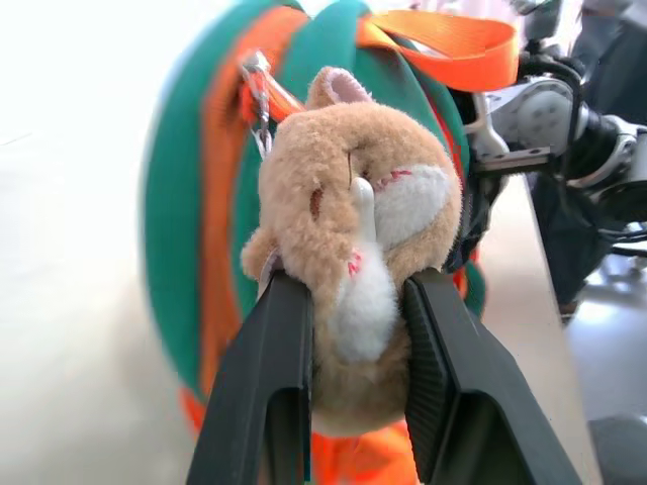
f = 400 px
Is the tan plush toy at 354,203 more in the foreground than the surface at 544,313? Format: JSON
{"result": true}
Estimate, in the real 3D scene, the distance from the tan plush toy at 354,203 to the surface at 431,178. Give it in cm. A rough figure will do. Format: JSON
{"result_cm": 2}
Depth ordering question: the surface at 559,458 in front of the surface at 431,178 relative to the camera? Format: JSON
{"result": true}
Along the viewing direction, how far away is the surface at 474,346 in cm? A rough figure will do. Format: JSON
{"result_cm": 6}
